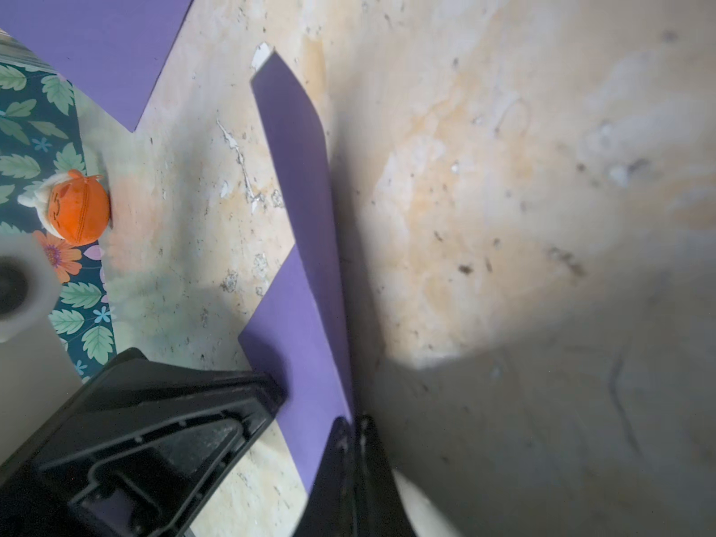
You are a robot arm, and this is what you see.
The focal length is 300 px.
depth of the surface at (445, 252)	8 cm.
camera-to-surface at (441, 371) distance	8 cm.
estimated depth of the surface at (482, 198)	7 cm.
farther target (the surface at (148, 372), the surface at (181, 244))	The surface at (181, 244).
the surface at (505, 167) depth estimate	6 cm.
